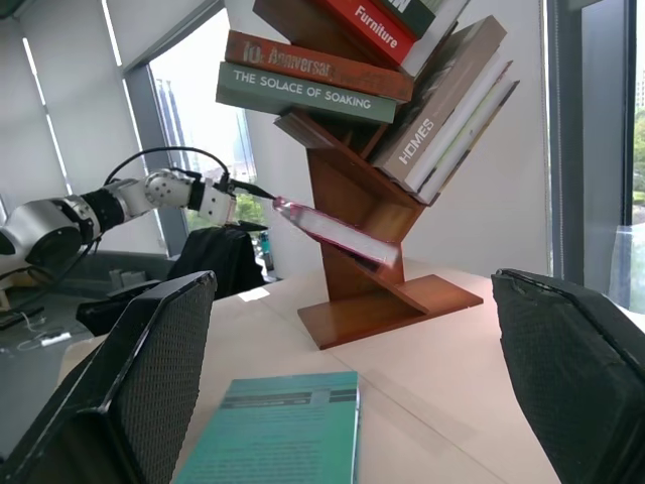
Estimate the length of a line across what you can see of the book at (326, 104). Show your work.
Real span: about 21.1 cm
Edges: (217, 81), (392, 118)
Span in the image = sqrt((392 - 217)^2 + (118 - 81)^2) = 179 px
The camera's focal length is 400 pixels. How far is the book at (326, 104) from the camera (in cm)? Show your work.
Distance = focal length * real span / span in the image = 400 * 21.1 / 179 = 47.2 cm
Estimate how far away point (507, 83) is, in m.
0.521
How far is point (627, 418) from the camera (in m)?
0.057
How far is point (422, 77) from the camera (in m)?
0.548
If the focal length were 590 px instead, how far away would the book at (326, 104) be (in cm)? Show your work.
Distance = focal length * real span / span in the image = 590 * 21.1 / 179 = 69.5 cm
